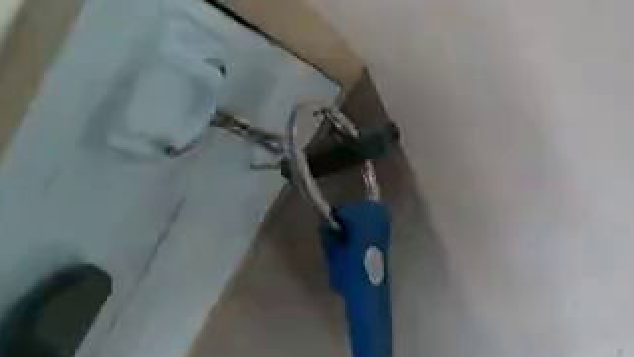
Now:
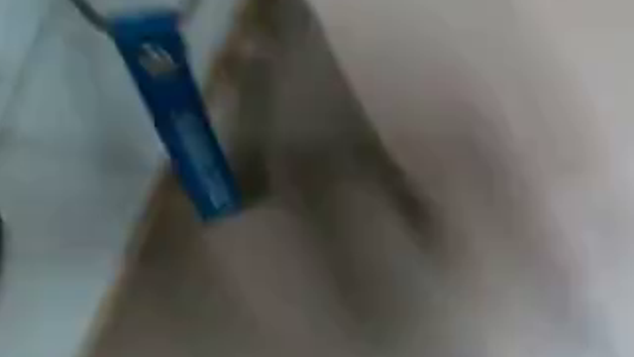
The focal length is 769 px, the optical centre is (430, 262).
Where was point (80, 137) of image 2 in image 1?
[179, 284]
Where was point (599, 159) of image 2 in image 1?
out of view
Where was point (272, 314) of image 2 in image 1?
out of view
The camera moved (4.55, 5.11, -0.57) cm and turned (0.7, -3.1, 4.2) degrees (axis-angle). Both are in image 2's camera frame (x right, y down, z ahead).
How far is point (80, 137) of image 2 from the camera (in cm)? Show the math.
In image 1: (179, 284)
Lens distortion: small
With the camera's turn undone = (179, 284) rotated by (-0.7, 3.1, -4.2) degrees = (227, 310)
Parallax in y = 310 − 137 = 173 px
Pixels from centre = 310 − 262 = 48 px
Depth = (focal length × move down − pixels from centre × move ahead) / parallax = (769 × 5.11 − 48 × (-0.57)) / 173 = (3929.59 − (-27.36)) / 173 = 3956.95 / 173 = 22.9 cm
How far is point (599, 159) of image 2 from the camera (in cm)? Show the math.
In image 1: out of view, so can't triangulate
Depth ≈ 29.2 cm
